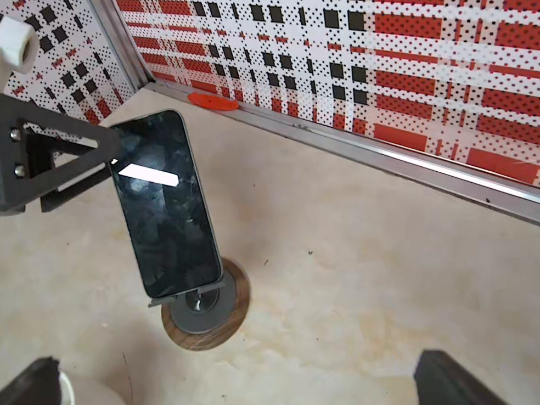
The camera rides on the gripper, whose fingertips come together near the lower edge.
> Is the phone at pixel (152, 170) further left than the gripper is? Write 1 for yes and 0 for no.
1
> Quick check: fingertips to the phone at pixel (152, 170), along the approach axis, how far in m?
I'd say 0.221 meters.
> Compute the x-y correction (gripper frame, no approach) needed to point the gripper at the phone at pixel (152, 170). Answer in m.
You'd move 0.073 meters to the left and 0.047 meters down.
